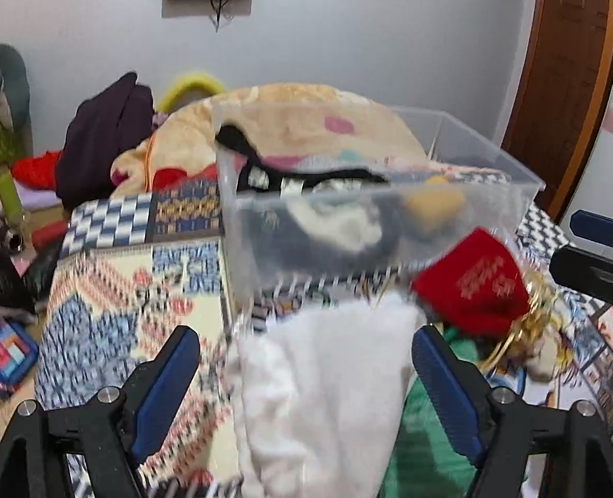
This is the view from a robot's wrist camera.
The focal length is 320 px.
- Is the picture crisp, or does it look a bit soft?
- The picture looks somewhat soft and slightly blurry.
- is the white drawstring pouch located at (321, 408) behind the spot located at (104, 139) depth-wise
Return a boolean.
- false
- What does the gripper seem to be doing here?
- It seems to be sorting or picking up small fabric pouches near a clear bin.
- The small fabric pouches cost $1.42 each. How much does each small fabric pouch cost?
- $1.42 each
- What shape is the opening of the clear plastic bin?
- Roughly rectangular
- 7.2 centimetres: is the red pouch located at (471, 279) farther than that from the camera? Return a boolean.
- true
